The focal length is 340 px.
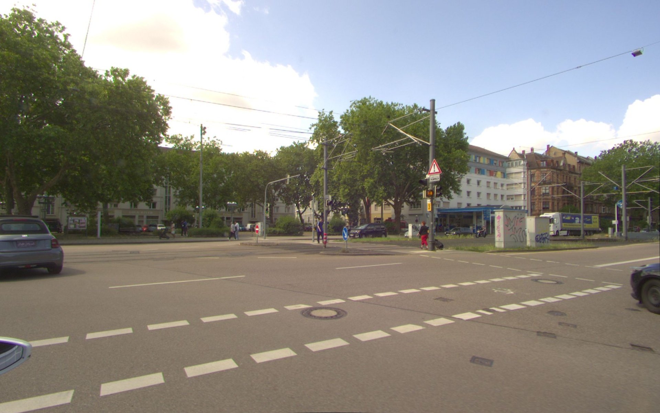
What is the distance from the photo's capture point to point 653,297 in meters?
6.16

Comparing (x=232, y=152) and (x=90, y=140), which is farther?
(x=232, y=152)

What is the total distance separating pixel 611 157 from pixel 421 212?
45637 millimetres

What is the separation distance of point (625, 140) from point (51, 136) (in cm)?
10651

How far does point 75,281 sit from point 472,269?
37.2 ft

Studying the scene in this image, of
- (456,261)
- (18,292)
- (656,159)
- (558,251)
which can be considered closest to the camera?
(18,292)

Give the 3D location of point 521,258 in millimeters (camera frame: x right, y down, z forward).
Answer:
(8685, 1987, 15304)

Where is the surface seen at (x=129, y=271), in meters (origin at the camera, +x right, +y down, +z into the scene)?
(-5.71, 1.61, 9.60)

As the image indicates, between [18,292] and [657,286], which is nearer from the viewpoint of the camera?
[657,286]

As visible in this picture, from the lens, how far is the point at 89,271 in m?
9.57

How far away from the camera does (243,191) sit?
68856 mm

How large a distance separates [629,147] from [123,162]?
101834 millimetres

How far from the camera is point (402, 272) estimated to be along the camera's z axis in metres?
10.5

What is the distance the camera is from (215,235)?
36.1 metres

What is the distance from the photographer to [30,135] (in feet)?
86.8

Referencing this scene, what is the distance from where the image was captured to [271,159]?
224 feet

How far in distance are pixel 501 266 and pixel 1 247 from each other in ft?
48.6

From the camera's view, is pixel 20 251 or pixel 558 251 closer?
pixel 20 251

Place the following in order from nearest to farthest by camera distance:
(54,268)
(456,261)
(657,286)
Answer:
(657,286)
(54,268)
(456,261)

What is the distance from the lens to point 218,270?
33.1ft

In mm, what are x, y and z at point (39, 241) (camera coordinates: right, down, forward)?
(-7381, 707, 8569)

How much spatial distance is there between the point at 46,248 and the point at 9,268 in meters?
0.83

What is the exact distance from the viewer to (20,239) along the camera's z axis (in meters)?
8.27
